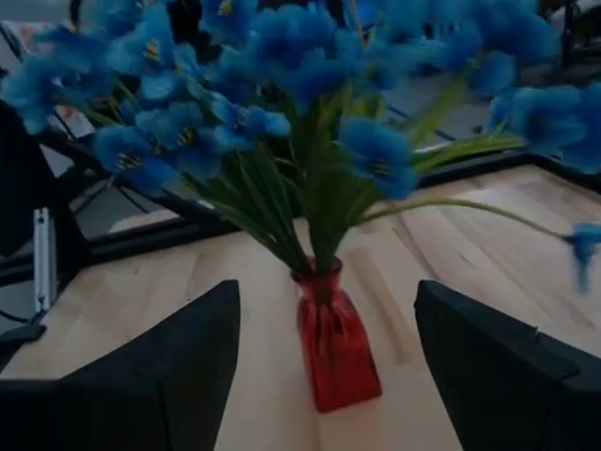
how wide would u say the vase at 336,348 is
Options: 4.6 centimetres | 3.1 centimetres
4.6 centimetres

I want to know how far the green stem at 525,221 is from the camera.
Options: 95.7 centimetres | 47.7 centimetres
47.7 centimetres

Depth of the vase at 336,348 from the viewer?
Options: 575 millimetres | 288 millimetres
288 millimetres

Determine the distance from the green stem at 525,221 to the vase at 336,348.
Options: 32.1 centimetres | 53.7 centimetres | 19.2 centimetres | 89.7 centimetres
32.1 centimetres

